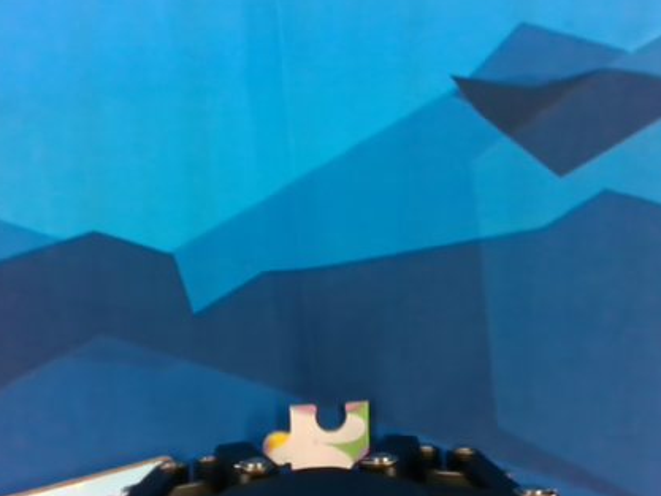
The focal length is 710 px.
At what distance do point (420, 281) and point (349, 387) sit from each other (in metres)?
0.049

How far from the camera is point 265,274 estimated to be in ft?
0.891

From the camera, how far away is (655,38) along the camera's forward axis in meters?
0.261

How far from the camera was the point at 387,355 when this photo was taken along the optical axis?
27.4 cm

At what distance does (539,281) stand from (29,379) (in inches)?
7.85

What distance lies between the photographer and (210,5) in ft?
0.862

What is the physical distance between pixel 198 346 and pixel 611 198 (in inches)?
6.48

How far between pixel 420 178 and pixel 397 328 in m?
0.058

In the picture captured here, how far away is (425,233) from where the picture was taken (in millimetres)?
270

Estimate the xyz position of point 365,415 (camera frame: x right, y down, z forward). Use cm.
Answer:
(1.3, 6.5, 27.4)

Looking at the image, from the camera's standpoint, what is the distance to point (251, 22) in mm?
263

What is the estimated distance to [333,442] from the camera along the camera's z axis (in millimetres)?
274

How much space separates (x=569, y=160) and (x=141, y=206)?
6.32 inches

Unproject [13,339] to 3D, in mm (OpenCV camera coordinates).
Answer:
(-122, 35, 275)

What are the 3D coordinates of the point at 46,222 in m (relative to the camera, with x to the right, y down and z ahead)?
(-0.107, -0.010, 0.271)

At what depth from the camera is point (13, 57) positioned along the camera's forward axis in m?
0.266

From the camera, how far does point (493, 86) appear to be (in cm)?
26.4

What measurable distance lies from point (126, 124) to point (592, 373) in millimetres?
199
